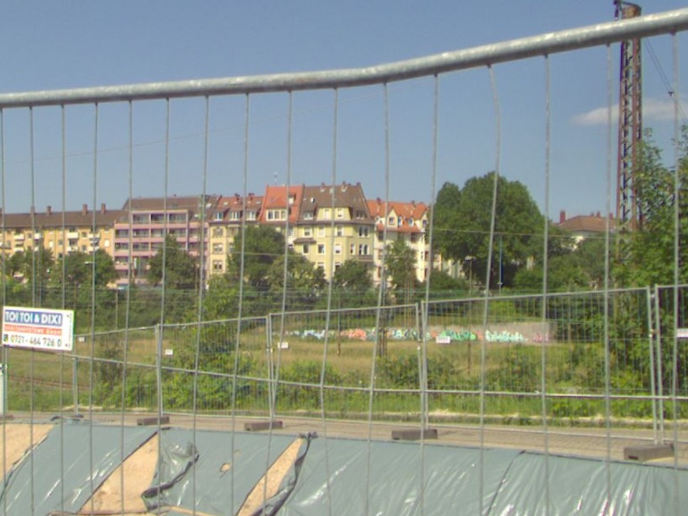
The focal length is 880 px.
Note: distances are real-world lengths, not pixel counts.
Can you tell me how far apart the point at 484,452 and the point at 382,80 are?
1032 cm

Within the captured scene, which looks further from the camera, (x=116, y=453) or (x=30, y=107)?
(x=116, y=453)

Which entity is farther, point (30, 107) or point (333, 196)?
point (30, 107)

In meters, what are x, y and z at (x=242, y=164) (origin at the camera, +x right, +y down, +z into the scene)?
(-0.20, -0.18, 1.69)

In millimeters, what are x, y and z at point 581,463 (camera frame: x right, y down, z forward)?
(2709, 2302, 10581)

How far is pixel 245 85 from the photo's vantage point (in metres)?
1.67

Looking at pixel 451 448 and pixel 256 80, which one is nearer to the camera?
pixel 256 80

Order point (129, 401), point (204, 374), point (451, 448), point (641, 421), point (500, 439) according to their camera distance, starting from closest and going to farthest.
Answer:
point (451, 448) → point (500, 439) → point (641, 421) → point (204, 374) → point (129, 401)

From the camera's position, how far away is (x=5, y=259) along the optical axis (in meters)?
2.04

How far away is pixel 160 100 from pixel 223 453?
1288 centimetres

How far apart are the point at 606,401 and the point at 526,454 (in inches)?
307

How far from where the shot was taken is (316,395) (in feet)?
70.2

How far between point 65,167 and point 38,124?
165 mm

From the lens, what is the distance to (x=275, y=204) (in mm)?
1574

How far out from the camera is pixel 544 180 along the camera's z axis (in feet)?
4.72

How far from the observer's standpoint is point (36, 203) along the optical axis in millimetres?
2024

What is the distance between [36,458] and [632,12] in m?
18.0

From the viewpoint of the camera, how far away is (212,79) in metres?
1.83

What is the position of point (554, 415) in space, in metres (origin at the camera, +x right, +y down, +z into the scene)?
(3.91, 2.89, 17.25)

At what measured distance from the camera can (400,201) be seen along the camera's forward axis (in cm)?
171

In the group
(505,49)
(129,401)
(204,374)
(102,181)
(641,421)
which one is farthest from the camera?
(129,401)

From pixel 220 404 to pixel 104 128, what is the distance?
71.9 feet

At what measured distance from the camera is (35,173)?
2.00 meters
